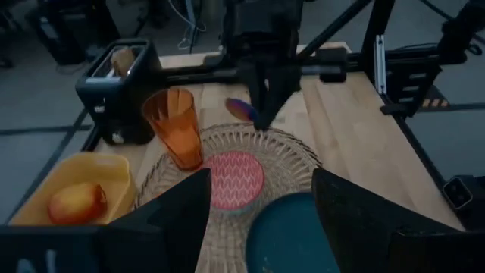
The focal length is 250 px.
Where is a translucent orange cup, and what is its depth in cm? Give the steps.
Location: (169, 108)
Endpoints: (161, 140), (196, 117)
Span in the image = sqrt((196 - 161)**2 + (140 - 117)**2) = 42 px
Physical span ~ 7.5 cm
Distance from the camera = focal length * physical span / span in the image = 250 * 7.5 / 42 = 44.6 cm
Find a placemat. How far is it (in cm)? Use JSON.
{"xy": [286, 158], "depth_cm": 52.4}
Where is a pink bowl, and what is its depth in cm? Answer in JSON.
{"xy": [236, 169], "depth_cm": 44.4}
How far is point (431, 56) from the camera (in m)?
0.713
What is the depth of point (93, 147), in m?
0.589
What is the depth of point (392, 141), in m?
0.536
